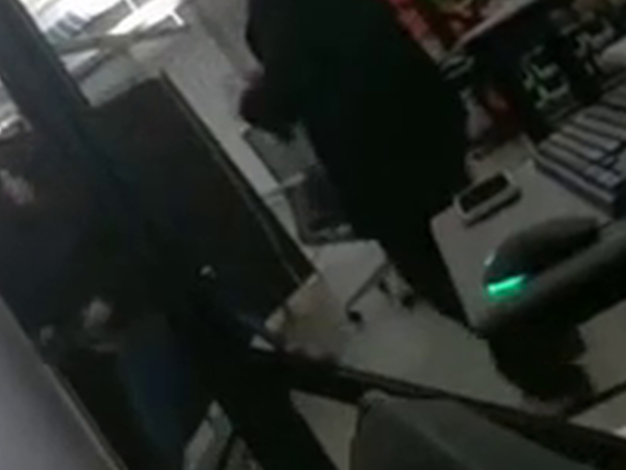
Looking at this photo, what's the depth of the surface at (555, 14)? 389.4 cm
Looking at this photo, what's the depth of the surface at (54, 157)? 69.1 cm
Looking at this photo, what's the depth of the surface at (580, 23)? 391.5 cm
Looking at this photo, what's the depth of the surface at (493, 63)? 394.7 cm
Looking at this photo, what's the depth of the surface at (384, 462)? 9.9 cm
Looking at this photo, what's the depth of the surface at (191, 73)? 530.2 cm
